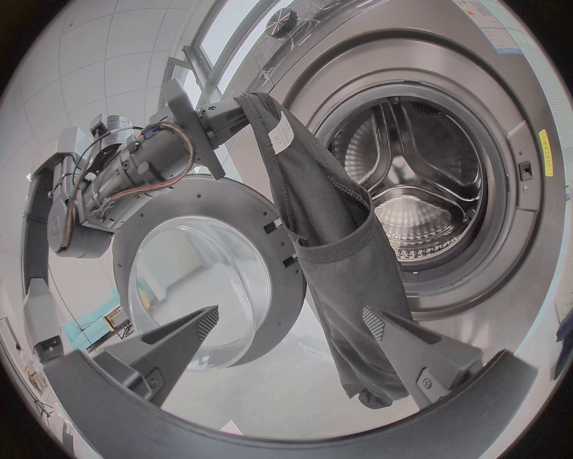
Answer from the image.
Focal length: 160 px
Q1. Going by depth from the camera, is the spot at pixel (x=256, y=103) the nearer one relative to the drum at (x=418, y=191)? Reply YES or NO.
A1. YES

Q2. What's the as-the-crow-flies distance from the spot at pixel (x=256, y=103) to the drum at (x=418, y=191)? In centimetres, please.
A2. 47.4 centimetres

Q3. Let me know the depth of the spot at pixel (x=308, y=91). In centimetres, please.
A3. 18.3 centimetres

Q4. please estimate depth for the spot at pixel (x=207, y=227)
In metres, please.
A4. 0.269 metres

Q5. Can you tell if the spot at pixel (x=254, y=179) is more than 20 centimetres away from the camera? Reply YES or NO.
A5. YES

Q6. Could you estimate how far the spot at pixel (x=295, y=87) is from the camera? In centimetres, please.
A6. 18.4 centimetres

